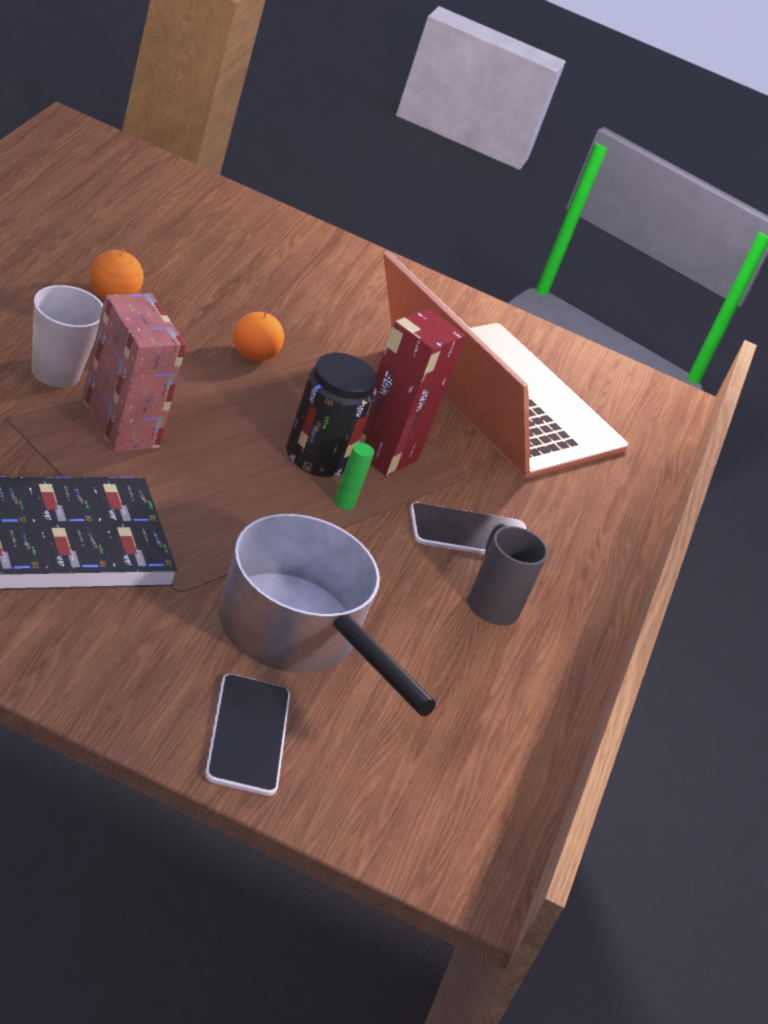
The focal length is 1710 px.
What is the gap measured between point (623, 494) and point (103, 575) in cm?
81.1

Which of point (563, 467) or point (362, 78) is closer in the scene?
point (563, 467)

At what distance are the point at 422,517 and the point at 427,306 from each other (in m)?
0.310

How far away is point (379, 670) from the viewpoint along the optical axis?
1841mm

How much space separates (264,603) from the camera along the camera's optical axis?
74.49 inches

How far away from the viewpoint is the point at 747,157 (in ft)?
18.915

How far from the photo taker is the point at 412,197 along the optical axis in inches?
190.83

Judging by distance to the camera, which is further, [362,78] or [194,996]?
[362,78]

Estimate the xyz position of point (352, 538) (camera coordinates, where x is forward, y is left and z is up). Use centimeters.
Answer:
(200.9, 3.7, -3.1)

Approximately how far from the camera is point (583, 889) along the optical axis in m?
3.033

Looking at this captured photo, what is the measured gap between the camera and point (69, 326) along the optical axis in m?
2.148

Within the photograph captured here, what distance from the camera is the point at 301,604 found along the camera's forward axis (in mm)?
2032

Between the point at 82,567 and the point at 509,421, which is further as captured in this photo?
the point at 509,421

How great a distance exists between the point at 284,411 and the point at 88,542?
17.41 inches

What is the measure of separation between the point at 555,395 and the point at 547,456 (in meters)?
0.162

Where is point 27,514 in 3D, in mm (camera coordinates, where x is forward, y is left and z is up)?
(1979, 413, -3)

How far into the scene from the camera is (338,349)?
2.484 meters
